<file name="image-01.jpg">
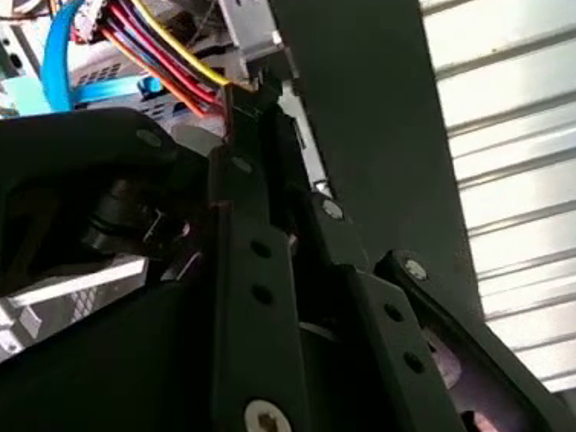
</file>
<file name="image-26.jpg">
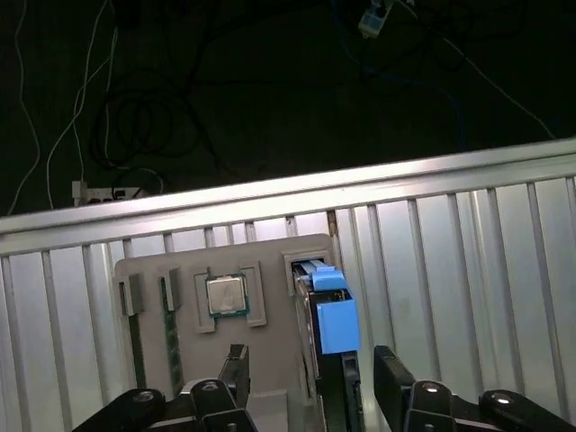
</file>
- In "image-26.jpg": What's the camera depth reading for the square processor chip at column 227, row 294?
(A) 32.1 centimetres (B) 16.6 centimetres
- A
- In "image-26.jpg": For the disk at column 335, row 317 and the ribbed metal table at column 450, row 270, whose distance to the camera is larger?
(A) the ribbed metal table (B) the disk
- A
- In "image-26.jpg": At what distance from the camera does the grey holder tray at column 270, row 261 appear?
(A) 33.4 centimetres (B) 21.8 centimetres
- A
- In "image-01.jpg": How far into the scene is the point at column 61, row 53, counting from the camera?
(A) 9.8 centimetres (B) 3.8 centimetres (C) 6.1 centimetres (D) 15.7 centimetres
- D
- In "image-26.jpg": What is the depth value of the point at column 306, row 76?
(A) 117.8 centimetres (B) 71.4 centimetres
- A
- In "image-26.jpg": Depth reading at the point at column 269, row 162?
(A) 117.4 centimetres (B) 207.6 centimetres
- A
